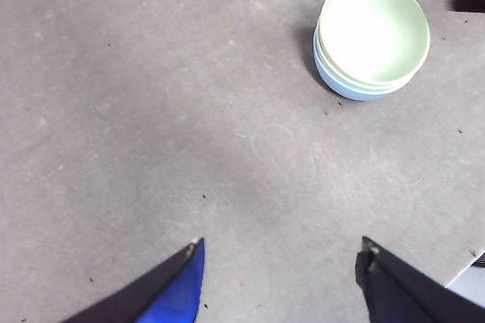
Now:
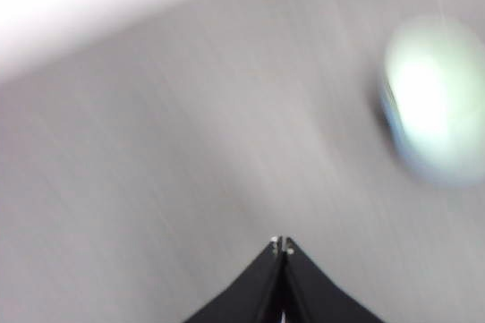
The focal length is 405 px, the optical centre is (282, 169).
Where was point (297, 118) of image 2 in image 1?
[217, 50]
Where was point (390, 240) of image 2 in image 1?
[318, 182]
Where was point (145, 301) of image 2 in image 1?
[48, 263]
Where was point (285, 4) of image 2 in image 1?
out of view
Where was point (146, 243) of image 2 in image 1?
[44, 198]
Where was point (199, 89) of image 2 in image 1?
[99, 14]
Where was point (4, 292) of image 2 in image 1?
out of view
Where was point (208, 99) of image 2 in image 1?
[111, 27]
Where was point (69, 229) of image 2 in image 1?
out of view
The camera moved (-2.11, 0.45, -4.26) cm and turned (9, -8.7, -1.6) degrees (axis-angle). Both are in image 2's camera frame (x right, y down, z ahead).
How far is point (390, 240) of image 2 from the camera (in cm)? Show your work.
Match in image 1: (318, 182)
Lens distortion: small
With the camera's turn undone = (318, 182) rotated by (-9, 8.7, 1.6) degrees = (381, 250)
Disparity in y = 250 − 240 = 10 px
Pixels from centre = 250 − 169 = 81 px
Depth = (focal length × move down − pixels from centre × move ahead) ÷ disparity = (405 × 0.45 − 81 × (-4.26)) ÷ 10 = (182.25 − (-345.06)) ÷ 10 = 527.31 ÷ 10 = 52.7 cm
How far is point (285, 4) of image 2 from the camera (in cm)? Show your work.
Match in image 1: out of view, so can't triangulate
Depth by eye ≈ 72.4 cm
